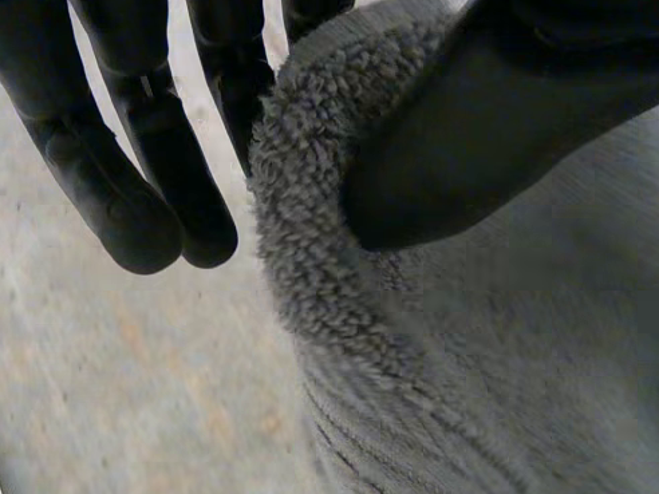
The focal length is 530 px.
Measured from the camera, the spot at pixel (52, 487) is 22.8 inches away.
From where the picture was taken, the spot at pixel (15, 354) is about 24.3 inches away.
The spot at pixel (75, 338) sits 24.2 inches from the camera.
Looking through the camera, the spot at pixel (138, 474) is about 22.6 inches away.
